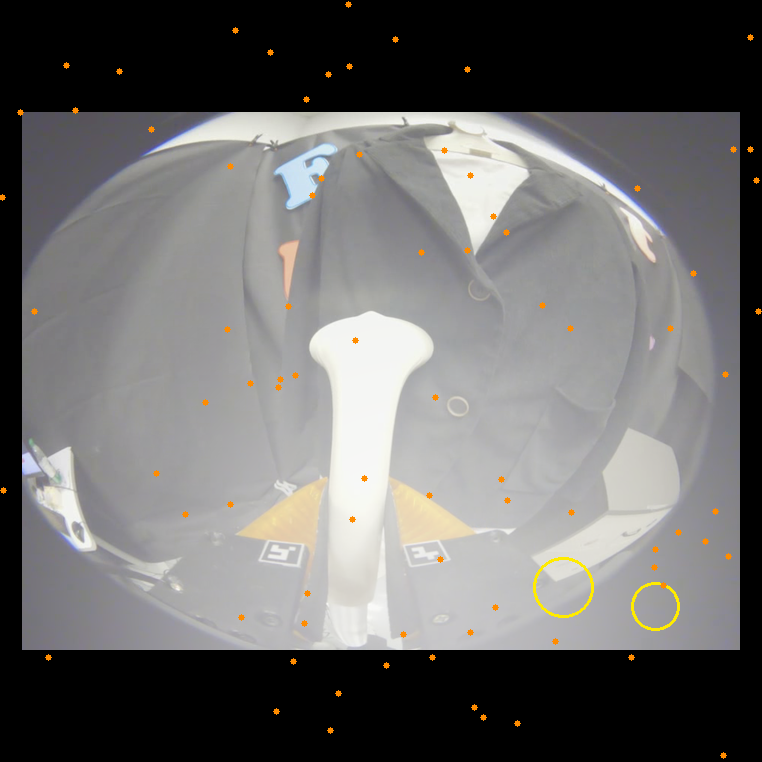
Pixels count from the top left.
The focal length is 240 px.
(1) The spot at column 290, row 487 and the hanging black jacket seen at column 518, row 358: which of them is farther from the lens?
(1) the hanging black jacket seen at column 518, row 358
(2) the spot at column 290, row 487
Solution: (2) the spot at column 290, row 487
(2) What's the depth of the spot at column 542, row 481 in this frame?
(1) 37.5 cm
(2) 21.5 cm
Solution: (2) 21.5 cm
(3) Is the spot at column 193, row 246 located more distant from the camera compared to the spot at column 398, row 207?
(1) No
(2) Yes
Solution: (2) Yes
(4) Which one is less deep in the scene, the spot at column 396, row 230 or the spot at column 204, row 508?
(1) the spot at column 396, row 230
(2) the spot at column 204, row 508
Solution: (1) the spot at column 396, row 230
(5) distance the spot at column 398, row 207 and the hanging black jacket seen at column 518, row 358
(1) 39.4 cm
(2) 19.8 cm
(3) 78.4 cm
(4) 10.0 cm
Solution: (2) 19.8 cm
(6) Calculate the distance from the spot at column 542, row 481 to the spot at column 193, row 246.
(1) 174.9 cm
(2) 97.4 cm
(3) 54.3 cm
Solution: (2) 97.4 cm
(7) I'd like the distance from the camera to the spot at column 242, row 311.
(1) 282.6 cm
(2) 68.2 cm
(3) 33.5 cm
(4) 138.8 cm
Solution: (2) 68.2 cm
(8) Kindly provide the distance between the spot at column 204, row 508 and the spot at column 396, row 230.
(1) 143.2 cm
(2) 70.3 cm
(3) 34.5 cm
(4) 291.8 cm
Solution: (1) 143.2 cm
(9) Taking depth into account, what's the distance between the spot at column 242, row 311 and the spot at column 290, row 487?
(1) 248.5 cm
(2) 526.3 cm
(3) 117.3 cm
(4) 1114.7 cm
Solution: (3) 117.3 cm
